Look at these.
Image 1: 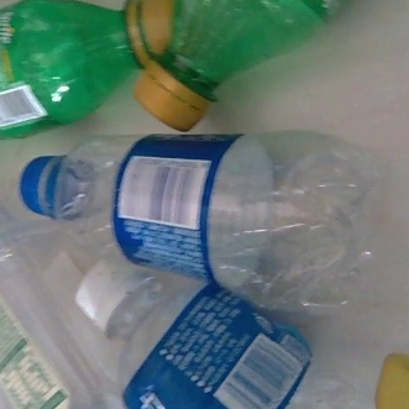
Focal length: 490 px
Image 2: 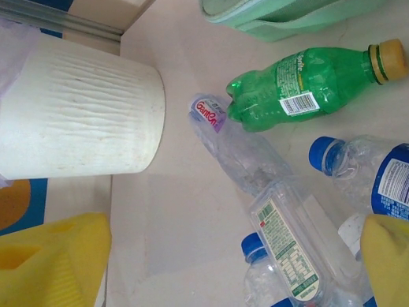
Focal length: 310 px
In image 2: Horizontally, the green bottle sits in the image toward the right.
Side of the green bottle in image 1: left.
